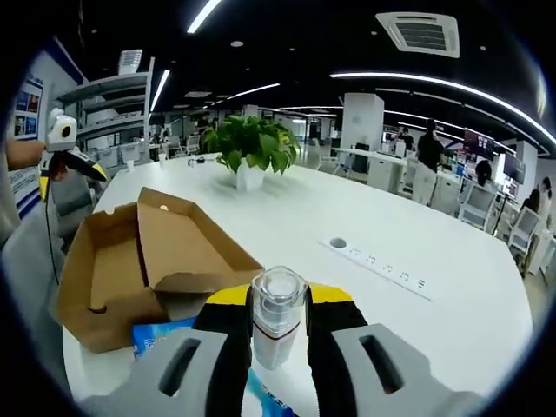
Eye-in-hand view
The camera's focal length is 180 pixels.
Point (394,288) sits 253 millimeters from the camera.
Point (246,333) appears at a camera distance of 60 millimeters.
Behind point (422,275), at a greater camera distance, sits point (147,169), by 813 millimeters.
Measured from the camera, the white table at (391,217) is 520 millimeters away.
Of point (347,76) and point (258,88), the camera is closer to point (347,76).
The scene depth at point (148,311) is 136 millimeters.
